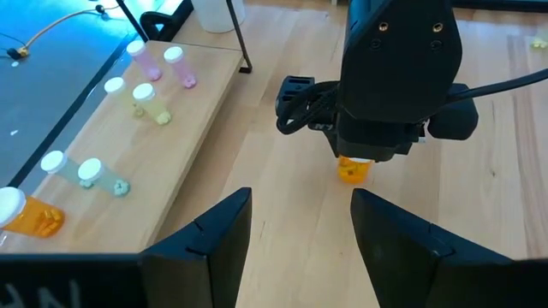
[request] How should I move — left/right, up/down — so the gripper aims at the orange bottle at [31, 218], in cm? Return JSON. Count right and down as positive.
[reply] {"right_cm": -29.1, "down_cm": 11.8}
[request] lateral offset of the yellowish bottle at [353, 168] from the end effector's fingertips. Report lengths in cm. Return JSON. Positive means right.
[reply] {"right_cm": 8.2}
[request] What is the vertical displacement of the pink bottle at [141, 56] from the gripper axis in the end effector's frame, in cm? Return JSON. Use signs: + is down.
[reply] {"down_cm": -5.7}
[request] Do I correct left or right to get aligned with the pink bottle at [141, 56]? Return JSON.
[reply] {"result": "left"}
